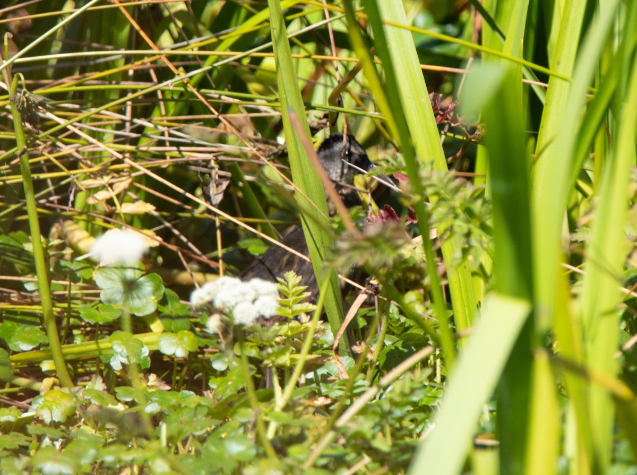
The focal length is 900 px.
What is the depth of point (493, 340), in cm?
36.9
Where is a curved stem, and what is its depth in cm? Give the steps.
Pixel: (38, 248)
Opposite edges: (5, 74), (63, 385)
Size in pixels = sqrt((63 - 5)**2 + (385 - 74)**2) = 316 px
Actual size ~ 20.7 cm
Distance = focal length * actual size / size in pixels = 900 * 20.7 / 316 = 59.0 cm
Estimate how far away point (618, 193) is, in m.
0.404
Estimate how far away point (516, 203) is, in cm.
37.1
